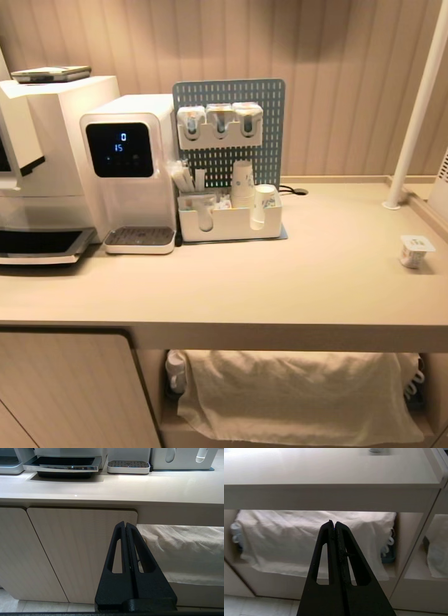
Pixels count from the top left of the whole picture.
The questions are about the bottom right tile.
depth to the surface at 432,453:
53.4 centimeters
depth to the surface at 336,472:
53.7 centimeters
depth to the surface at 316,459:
59.4 centimeters
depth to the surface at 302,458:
60.1 centimeters
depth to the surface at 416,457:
57.2 centimeters
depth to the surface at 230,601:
119.7 centimeters
